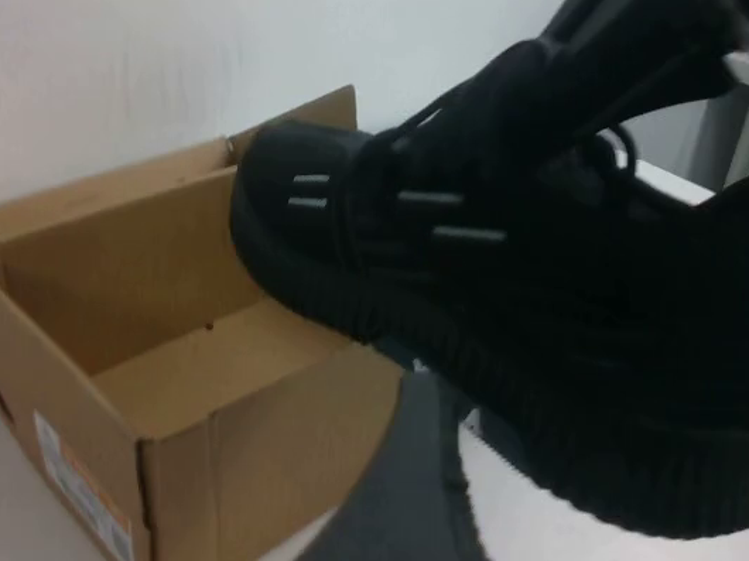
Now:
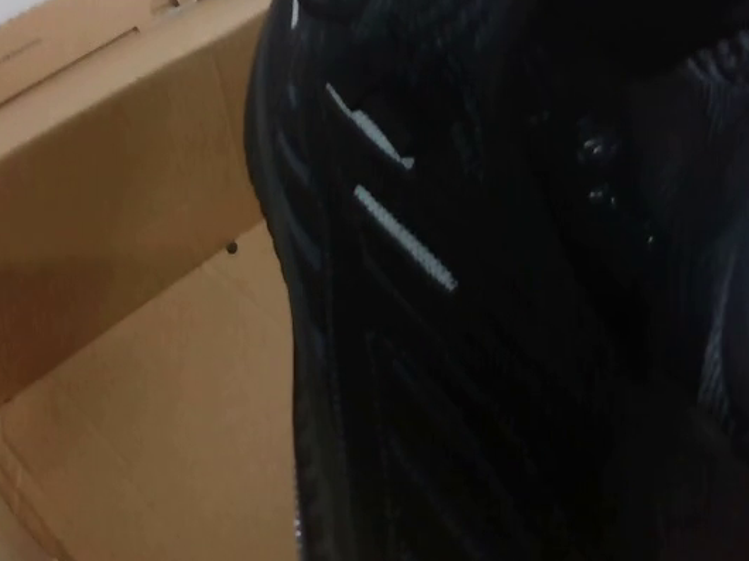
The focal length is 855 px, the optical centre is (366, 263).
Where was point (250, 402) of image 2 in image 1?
[211, 409]
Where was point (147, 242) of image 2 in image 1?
[157, 303]
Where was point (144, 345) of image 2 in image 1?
[141, 372]
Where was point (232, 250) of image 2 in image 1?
[209, 328]
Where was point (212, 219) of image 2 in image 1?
[202, 301]
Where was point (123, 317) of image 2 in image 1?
[129, 355]
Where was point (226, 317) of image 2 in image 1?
[201, 363]
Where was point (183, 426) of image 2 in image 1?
[162, 418]
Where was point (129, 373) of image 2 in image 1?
[128, 386]
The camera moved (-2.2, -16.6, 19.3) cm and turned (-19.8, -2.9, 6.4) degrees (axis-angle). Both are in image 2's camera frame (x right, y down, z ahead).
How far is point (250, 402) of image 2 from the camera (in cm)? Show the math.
In image 1: (211, 409)
Lens distortion: small
Corrected for the turn = (211, 409) rotated by (19.8, 2.9, -6.4) degrees = (256, 125)
Parallax in y = 125 − 402 = -277 px
Pixels from centre = 125 − 263 = -138 px
Depth = (focal length × move down − pixels from centre × move ahead) / parallax = (855 × (-16.6) − (-138) × 19.3) / (-277) = (-14193 − (-2663.4)) / (-277) = -11529.6 / (-277) = 41.6 cm
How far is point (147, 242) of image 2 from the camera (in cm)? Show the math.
In image 1: (157, 303)
Lens distortion: small
Corrected for the turn = (157, 303) rotated by (19.8, 2.9, -6.4) degrees = (184, 23)
Parallax in y = 23 − 242 = -219 px
Pixels from centre = 23 − 263 = -240 px
Depth = (focal length × move down − pixels from centre × move ahead) / parallax = (855 × (-16.6) − (-240) × 19.3) / (-219) = (-14193 − (-4632)) / (-219) = -9561 / (-219) = 43.7 cm
